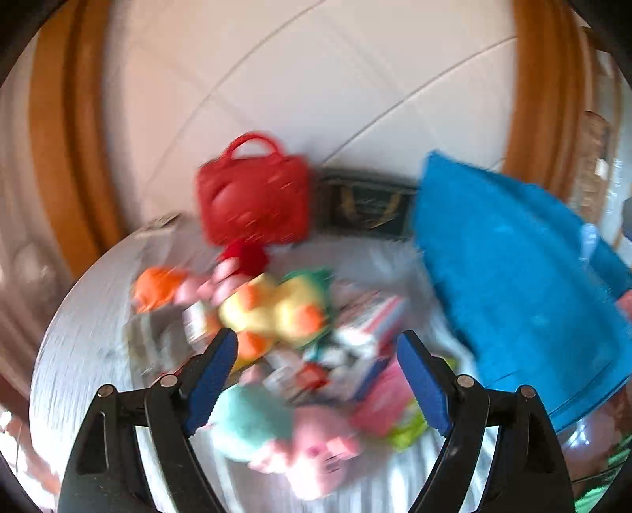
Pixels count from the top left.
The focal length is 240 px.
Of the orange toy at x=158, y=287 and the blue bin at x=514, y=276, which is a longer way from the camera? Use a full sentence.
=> Comparing the blue bin at x=514, y=276 and the orange toy at x=158, y=287, the more distant object is the orange toy.
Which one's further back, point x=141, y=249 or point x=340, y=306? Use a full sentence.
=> Out of point x=141, y=249 and point x=340, y=306, the one further from the camera is point x=141, y=249.
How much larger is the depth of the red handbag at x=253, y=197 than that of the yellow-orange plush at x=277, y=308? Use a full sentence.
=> Along the optical axis, the red handbag at x=253, y=197 is offset behind the yellow-orange plush at x=277, y=308 by 16.8 cm.
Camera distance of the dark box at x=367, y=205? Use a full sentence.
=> The camera depth at the dark box at x=367, y=205 is 65.0 cm.
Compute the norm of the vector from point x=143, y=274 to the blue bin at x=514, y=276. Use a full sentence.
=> A string stretched from point x=143, y=274 to the blue bin at x=514, y=276 would measure 64.8 cm.
